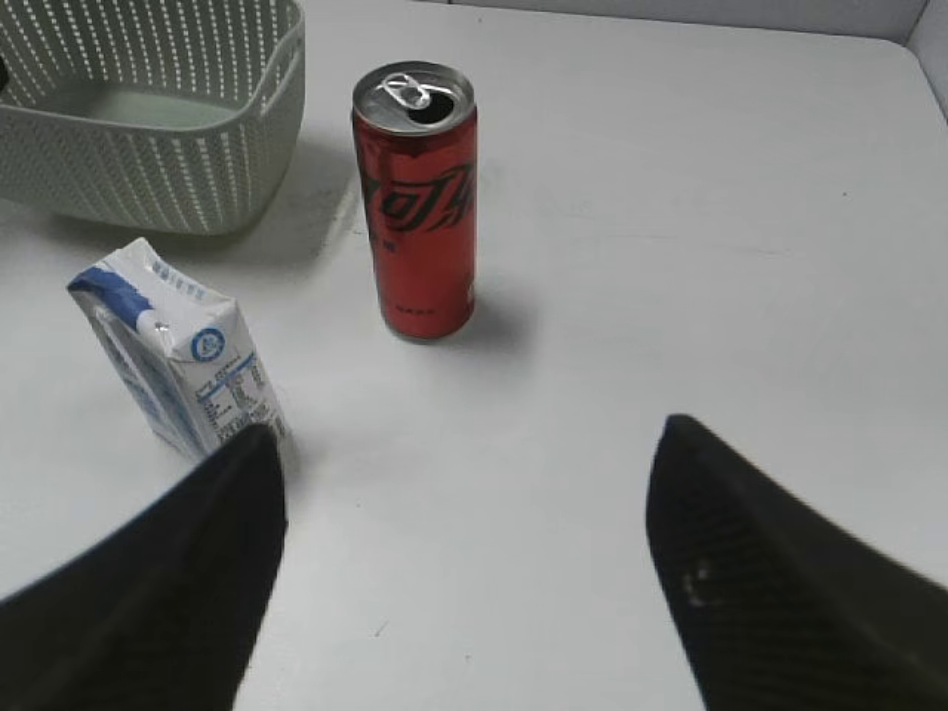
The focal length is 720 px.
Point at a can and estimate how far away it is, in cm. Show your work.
Position in the image: (419, 200)
Endpoints: (363, 201), (476, 201)
Size in the image = 476 - 363 = 113 px
True size ≈ 5.2 cm
Distance from the camera = focal length * true size / size in the image = 720 * 5.2 / 113 = 33.1 cm
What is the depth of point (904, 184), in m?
0.491
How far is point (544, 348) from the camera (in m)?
0.400
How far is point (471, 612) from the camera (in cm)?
30.9
